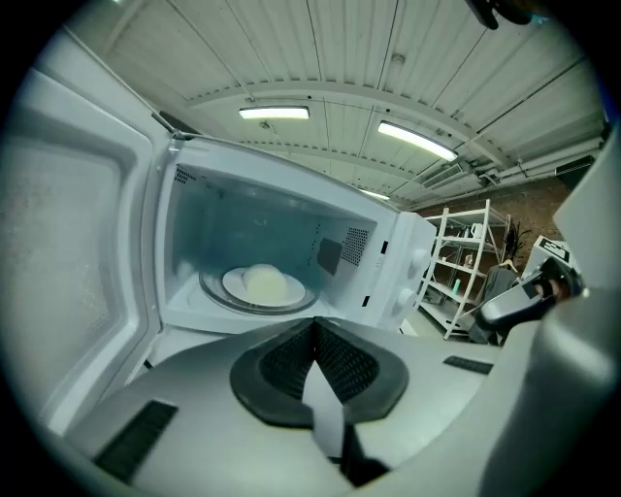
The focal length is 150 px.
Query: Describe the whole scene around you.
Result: A white microwave stands with its door swung open to the left, and a plate holding a pale, rounded item sits inside. My gripper is in the foreground, with its dark, textured fingers pointing towards the opening. Behind, there is a white shelving unit on the right, and lit strip lights hang under a pale, ribbed ceiling.
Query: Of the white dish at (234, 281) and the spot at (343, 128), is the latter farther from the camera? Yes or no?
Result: yes
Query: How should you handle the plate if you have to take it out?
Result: Keep it level and move slowly.
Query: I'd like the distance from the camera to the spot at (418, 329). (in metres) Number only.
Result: 1.728
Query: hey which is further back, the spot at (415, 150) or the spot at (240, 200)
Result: spot at (415, 150)
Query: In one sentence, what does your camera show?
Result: A gripper is in front of an open white microwave, with a pale rounded item on a plate inside it and a shelving unit in the background.
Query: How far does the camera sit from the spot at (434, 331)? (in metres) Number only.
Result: 1.667
